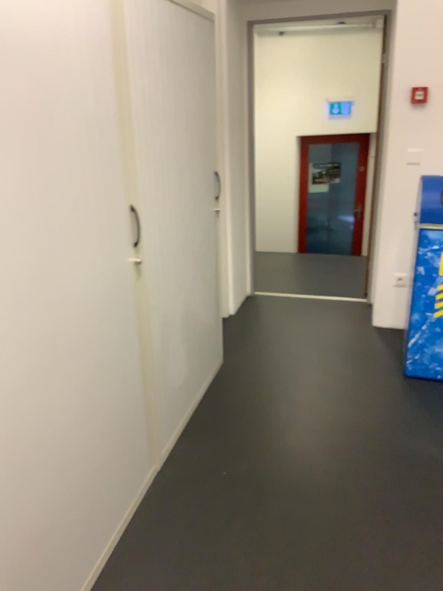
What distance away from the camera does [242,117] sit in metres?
3.51

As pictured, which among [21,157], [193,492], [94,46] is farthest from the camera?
[193,492]

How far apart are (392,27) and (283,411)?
7.80ft

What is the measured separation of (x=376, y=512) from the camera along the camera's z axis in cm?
187

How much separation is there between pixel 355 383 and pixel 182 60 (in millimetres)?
1876

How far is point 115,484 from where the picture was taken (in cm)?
178

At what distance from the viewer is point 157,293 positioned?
2055 mm

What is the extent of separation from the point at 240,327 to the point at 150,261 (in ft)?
5.52

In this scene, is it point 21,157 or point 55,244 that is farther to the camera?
point 55,244

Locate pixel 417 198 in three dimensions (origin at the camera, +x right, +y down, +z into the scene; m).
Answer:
(1.20, -0.55, 3.01)

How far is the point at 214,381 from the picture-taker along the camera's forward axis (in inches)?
113

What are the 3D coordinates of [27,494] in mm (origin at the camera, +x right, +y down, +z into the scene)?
(-494, 524, 1272)

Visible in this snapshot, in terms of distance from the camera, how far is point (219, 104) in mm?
3234

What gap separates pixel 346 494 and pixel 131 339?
3.43ft

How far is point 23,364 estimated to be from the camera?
1.21 meters

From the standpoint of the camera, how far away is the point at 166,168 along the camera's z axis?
2.06 metres

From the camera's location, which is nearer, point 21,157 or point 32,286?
point 21,157

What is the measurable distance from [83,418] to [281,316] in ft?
7.79

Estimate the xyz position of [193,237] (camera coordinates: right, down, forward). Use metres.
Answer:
(-0.14, -0.26, 2.51)

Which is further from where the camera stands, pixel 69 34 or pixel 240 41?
pixel 240 41

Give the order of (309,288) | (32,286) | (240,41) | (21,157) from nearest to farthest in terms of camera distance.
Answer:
(21,157), (32,286), (240,41), (309,288)

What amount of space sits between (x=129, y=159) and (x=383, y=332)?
7.53 ft

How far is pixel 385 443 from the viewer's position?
2.26 meters
